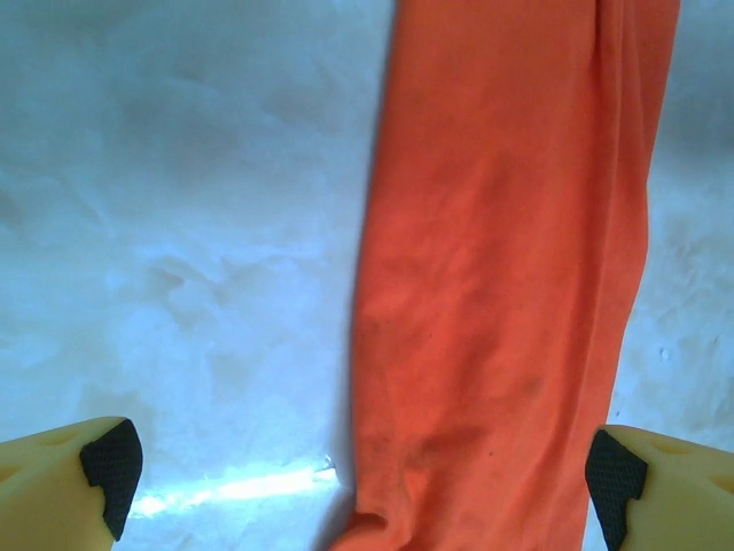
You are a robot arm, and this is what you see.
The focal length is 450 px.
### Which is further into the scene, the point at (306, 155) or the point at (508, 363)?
the point at (508, 363)

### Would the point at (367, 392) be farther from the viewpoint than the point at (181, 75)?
yes

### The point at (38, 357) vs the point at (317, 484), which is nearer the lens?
the point at (38, 357)

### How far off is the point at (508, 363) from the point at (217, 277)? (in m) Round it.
0.15 m

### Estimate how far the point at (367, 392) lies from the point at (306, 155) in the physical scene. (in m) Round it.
0.11 m

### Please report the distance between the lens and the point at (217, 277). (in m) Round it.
0.18 m

